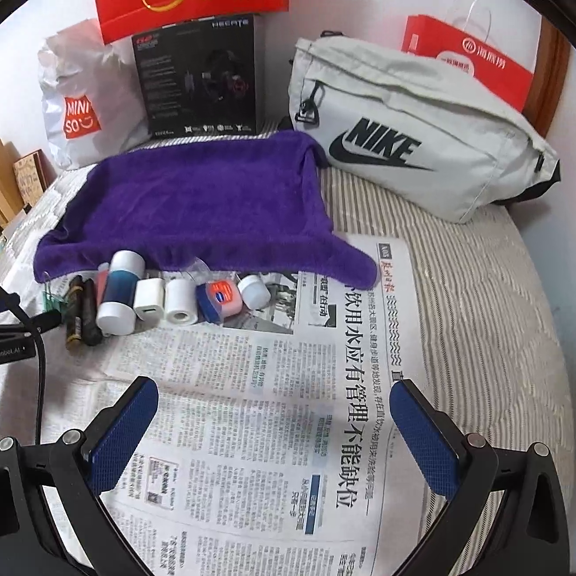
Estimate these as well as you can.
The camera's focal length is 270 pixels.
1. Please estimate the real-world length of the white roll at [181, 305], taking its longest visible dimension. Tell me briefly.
It's 4.1 cm long.
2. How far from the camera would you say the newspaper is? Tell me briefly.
Its depth is about 17.0 cm.
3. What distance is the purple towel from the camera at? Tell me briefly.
Looks like 30.7 cm.
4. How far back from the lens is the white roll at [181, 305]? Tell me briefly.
About 21.4 cm from the camera.
